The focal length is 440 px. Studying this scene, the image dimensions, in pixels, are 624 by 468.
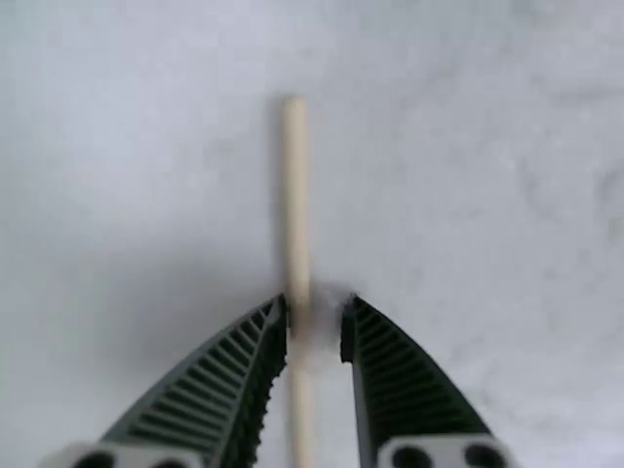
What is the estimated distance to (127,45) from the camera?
0.133 m

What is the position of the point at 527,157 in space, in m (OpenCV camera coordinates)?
(0.067, -0.024, 0.137)

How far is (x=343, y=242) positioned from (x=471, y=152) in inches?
1.95

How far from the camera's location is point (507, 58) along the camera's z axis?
0.422ft

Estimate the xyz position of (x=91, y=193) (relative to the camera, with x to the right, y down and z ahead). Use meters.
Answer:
(-0.074, -0.014, 0.148)

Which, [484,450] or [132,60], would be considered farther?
[132,60]

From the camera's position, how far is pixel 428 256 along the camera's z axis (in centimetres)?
14.9

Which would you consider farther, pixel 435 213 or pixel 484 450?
pixel 435 213

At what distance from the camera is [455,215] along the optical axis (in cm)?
14.4

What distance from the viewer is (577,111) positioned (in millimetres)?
132

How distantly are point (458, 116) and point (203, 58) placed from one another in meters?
0.079

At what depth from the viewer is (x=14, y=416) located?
181mm

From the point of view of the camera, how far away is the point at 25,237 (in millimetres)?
154

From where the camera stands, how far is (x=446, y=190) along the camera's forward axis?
142 millimetres

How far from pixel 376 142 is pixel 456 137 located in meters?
0.024

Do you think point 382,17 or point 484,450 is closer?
point 484,450

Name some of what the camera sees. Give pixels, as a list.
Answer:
- single wooden chopstick [293,195]

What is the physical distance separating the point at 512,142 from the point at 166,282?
12.5 cm
